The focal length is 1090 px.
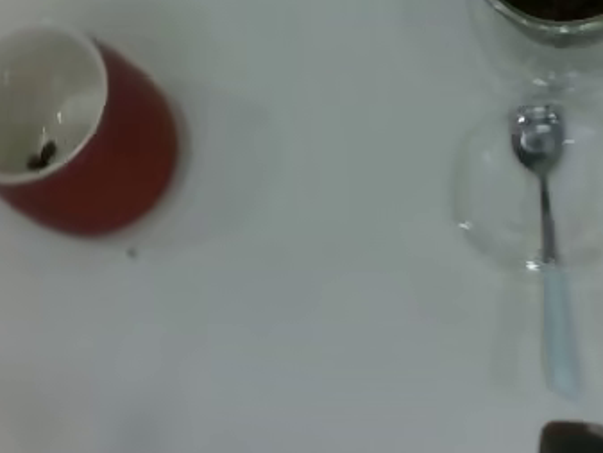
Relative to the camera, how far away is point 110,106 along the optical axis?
486 millimetres

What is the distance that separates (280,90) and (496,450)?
212 mm

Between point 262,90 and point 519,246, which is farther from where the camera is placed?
point 262,90

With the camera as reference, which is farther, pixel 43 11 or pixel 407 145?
pixel 43 11

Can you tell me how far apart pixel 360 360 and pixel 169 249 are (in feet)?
0.38

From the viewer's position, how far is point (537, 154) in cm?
52.7

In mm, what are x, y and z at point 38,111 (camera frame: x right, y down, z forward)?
(-130, -57, 540)

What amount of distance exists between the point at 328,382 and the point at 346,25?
186 mm

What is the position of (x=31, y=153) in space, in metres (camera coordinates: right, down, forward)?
(-0.133, -0.036, 0.540)

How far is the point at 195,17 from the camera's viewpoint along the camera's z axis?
59.0cm

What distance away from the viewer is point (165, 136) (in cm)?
54.5

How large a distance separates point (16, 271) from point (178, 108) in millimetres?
120

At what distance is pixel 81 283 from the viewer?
0.56 metres

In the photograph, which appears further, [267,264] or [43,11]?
[43,11]

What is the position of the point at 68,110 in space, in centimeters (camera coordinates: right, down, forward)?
(-11.7, -5.9, 55.1)

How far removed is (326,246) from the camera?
1.770 ft

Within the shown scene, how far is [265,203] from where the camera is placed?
55.3 cm

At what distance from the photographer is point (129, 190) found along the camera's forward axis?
0.53 meters

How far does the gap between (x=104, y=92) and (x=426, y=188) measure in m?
0.16

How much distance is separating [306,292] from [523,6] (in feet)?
0.56

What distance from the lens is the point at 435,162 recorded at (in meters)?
0.54
